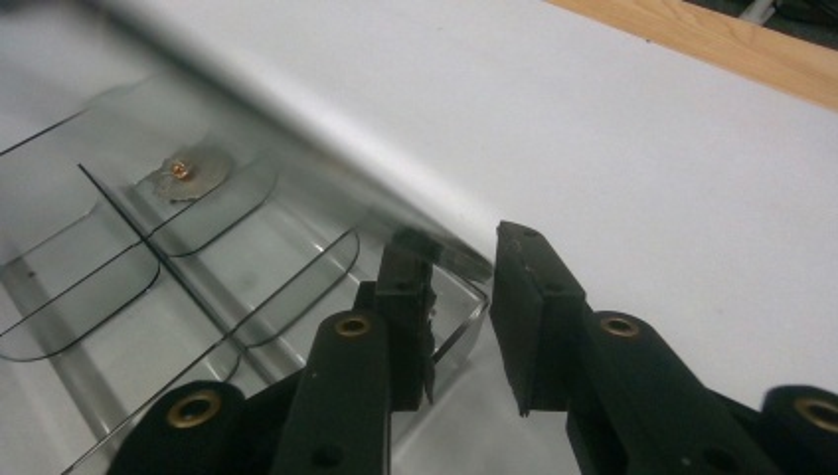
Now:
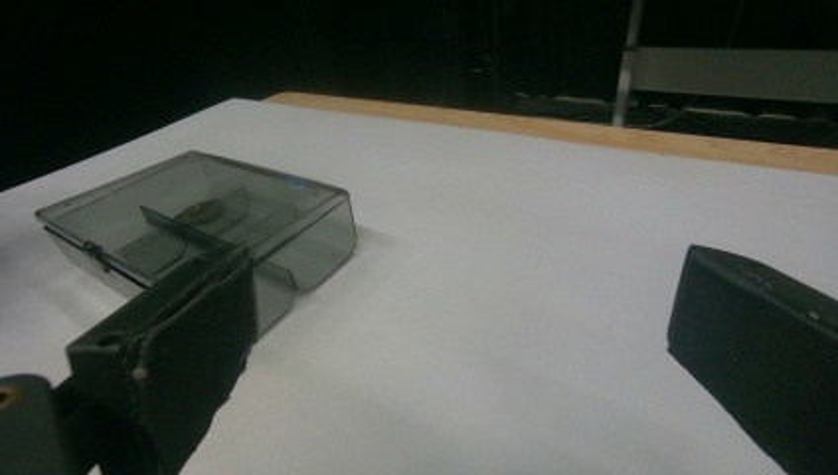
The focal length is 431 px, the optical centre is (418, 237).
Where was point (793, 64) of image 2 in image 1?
out of view
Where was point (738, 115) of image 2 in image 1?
out of view
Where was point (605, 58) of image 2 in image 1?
out of view
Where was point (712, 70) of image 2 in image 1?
out of view
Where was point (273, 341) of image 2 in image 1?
out of view
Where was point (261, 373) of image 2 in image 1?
out of view
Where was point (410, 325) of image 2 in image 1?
out of view
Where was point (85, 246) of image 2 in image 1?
out of view
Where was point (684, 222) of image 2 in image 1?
out of view
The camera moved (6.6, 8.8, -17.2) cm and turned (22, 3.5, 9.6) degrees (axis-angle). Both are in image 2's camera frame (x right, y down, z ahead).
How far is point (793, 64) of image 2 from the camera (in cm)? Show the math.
Match in image 1: out of view, so can't triangulate
Estimated depth ≈ 132.0 cm
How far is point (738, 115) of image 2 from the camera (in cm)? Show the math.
Match in image 1: out of view, so can't triangulate
Estimated depth ≈ 180.6 cm
